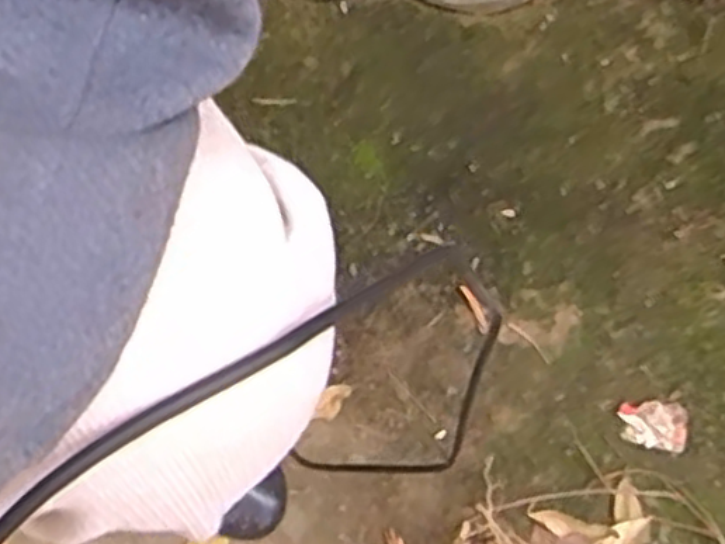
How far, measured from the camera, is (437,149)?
0.775 metres

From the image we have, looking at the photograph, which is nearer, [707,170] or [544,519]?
[544,519]

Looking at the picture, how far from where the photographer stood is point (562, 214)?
0.753 m

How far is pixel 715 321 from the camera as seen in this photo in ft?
2.392

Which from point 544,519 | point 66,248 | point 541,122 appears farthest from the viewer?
point 541,122

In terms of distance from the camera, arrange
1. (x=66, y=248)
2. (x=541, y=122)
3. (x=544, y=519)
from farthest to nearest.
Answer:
(x=541, y=122) → (x=544, y=519) → (x=66, y=248)

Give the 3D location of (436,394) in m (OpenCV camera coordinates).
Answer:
(0.054, 0.090, 0.713)

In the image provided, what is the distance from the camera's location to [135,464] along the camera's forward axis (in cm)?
23.3

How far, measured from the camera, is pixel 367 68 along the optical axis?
798 mm

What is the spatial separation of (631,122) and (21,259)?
2.250 ft

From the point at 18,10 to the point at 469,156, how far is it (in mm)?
613

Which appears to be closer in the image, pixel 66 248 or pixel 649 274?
pixel 66 248

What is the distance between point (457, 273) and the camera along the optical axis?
28.97 inches

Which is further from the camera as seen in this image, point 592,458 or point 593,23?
point 593,23

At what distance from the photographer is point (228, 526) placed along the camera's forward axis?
2.122ft

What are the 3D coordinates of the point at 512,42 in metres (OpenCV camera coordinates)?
(0.120, -0.184, 0.783)

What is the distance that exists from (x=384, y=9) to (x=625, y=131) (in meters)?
0.219

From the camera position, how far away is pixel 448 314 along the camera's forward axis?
727 mm

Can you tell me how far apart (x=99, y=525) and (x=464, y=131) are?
0.564 meters

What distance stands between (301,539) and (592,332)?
263 millimetres

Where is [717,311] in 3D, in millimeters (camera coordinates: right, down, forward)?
(264, 30, 731)

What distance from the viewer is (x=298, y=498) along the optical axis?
0.689 meters

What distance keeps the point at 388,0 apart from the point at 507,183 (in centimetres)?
18.4
